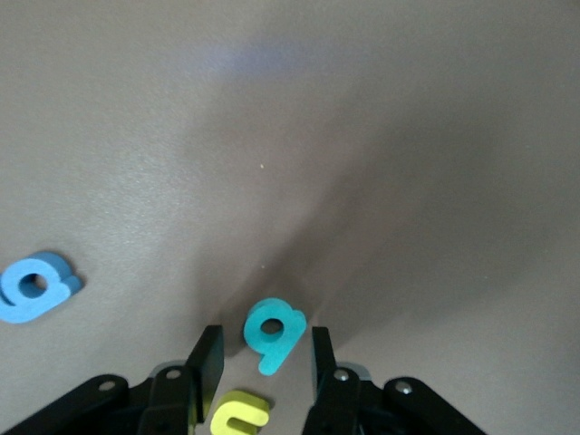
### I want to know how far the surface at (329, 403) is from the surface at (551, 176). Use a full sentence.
Taking depth into account, the surface at (329, 403) and the surface at (551, 176) are 14.0 cm apart.

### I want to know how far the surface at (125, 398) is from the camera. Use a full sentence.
The z-distance from the camera to the surface at (125, 398) is 10.9 cm.

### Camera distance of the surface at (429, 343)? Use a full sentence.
The photo places the surface at (429, 343) at a depth of 16.8 cm.

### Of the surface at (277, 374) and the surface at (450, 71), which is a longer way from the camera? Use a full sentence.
Of the pair the surface at (277, 374) and the surface at (450, 71), the one farther out is the surface at (277, 374).

